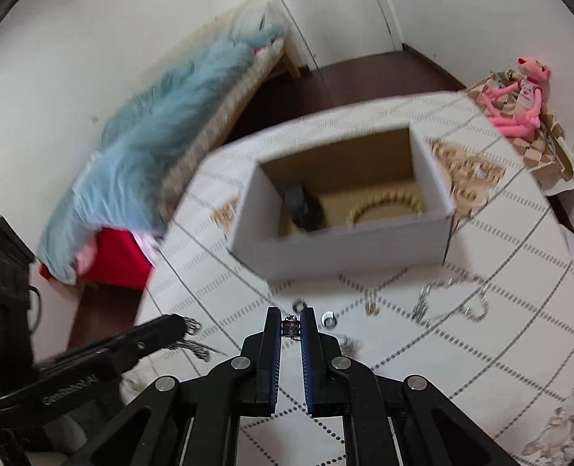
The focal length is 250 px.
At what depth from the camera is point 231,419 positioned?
0.050m

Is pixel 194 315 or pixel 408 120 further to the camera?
pixel 408 120

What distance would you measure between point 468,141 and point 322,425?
0.361m

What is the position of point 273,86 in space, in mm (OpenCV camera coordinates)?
(-140, -1450, 2113)

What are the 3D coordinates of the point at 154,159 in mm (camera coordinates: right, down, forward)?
(-319, -183, 516)

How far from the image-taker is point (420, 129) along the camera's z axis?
293mm

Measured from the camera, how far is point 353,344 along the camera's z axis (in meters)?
0.181

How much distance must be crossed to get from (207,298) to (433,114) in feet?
1.373

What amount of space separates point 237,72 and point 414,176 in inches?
39.94

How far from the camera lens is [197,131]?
67.8 cm

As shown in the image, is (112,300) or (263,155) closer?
(263,155)

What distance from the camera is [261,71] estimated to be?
1.137 meters

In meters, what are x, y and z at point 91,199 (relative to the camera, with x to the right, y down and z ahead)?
(-0.452, -0.089, 0.435)

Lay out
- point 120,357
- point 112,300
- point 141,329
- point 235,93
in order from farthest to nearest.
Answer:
point 112,300 > point 235,93 > point 141,329 > point 120,357

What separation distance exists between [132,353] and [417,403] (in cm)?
14.4

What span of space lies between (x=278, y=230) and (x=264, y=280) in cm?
6.3

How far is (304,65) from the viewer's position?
6.497 feet

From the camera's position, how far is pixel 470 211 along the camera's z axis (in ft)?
0.648

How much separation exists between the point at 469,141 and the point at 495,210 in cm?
12.0

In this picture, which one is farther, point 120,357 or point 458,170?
point 458,170

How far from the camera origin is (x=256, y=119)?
5.545 ft

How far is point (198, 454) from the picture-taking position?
3.6 centimetres

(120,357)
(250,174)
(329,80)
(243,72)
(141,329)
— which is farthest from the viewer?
(329,80)
